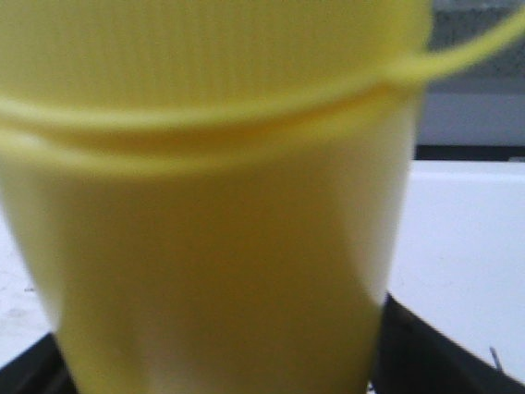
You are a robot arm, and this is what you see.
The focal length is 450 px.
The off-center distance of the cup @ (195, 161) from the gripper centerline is 0.9 centimeters to the left.
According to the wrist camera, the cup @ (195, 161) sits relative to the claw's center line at 4.8 centimeters up.
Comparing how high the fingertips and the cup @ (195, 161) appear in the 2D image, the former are lower.
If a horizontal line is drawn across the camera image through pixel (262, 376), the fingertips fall above it.
